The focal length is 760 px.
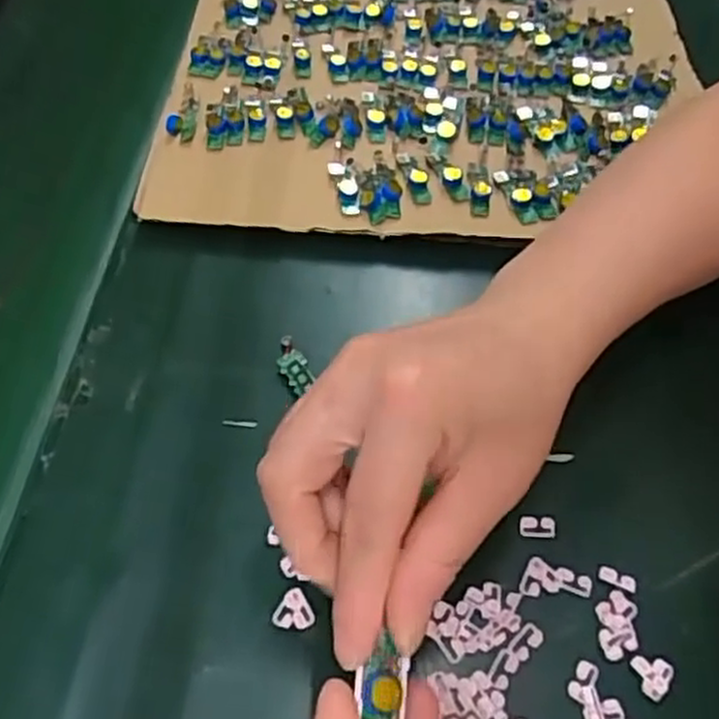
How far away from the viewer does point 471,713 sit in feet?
1.039

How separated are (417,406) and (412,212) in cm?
21.1

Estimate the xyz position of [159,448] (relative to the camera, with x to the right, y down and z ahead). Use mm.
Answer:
(-95, 39, 367)

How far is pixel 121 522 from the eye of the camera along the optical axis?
34.9cm

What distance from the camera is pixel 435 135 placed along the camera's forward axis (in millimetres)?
453

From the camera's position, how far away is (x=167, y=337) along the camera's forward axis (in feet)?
1.302

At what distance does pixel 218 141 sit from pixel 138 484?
21.4cm

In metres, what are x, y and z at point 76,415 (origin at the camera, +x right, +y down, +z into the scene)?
(-0.138, 0.024, 0.374)

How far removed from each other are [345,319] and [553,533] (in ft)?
0.475

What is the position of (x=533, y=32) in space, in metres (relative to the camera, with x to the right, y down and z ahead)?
(0.123, -0.235, 0.516)

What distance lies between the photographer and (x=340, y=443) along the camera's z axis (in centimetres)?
25.4

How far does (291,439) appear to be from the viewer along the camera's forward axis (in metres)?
0.254

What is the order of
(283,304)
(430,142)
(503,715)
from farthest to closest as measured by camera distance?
(430,142)
(283,304)
(503,715)

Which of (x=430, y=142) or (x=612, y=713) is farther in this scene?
(x=430, y=142)

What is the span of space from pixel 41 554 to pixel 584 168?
1.140ft

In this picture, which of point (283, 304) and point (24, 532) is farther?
point (283, 304)

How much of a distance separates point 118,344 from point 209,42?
0.237 m

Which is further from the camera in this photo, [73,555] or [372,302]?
[372,302]

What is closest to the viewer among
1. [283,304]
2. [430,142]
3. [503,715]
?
[503,715]

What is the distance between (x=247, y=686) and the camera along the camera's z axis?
32.0 centimetres

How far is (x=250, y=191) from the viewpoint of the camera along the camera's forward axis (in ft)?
1.422

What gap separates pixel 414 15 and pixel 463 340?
14.05 inches

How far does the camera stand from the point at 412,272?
17.34 inches
